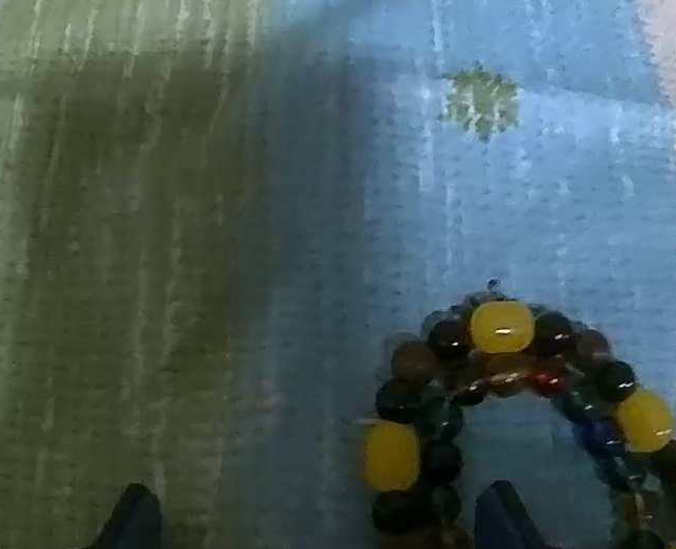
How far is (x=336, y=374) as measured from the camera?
0.434ft

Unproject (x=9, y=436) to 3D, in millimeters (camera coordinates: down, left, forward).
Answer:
(33, 69, 119)

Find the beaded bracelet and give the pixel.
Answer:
[504, 443]

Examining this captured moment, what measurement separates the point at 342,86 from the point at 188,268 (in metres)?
0.060

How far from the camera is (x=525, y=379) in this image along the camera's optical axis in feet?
0.437

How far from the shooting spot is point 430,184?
14.9cm

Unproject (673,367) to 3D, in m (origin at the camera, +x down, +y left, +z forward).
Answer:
(0.020, -0.079, 0.137)

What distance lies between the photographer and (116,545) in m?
0.090

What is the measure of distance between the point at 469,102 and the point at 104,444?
0.386 feet

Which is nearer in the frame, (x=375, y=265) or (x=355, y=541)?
(x=355, y=541)

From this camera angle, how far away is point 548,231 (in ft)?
0.482

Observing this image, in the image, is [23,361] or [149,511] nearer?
[149,511]

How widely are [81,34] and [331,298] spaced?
102 mm

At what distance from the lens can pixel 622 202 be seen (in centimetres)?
15.1

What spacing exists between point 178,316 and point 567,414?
8.6 cm

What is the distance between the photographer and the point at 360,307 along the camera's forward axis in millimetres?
138

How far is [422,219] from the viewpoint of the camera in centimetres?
14.6

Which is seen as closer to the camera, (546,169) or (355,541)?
(355,541)
